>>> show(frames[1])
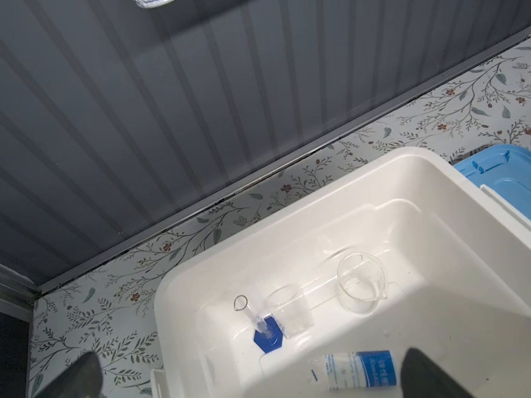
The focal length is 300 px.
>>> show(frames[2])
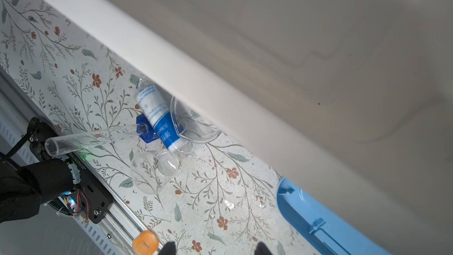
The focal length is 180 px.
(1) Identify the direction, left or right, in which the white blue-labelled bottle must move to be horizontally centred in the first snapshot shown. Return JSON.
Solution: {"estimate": "left"}
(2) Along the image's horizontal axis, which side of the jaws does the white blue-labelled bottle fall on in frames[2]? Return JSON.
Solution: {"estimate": "left"}
